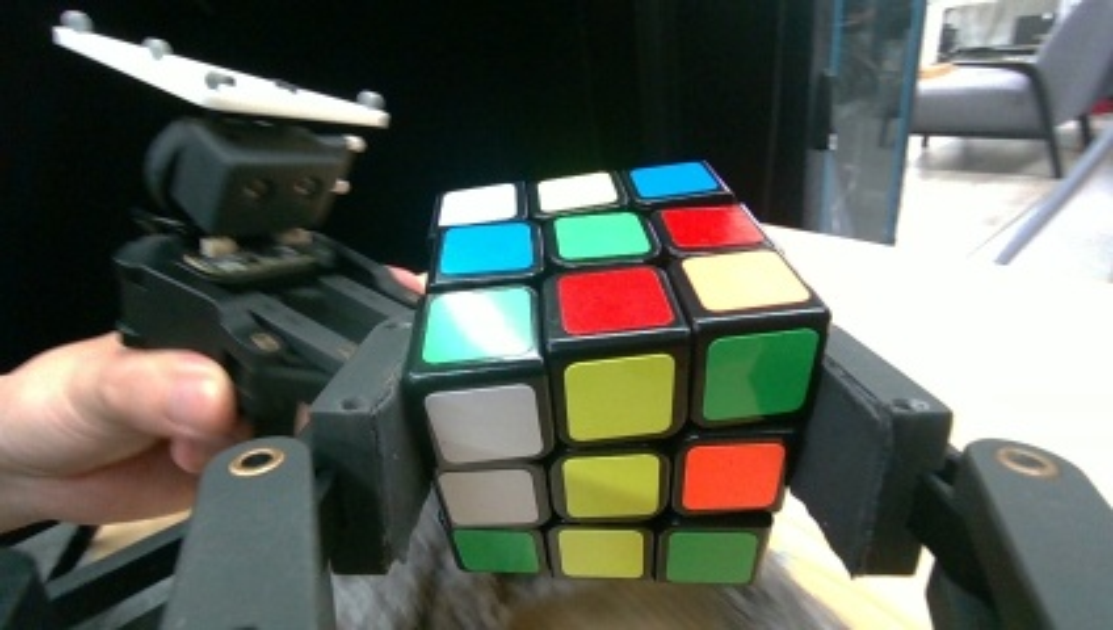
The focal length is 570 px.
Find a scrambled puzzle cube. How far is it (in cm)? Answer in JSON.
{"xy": [605, 381], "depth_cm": 7.7}
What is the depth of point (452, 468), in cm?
8.7
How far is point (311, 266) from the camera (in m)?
0.194
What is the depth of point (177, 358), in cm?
16.0
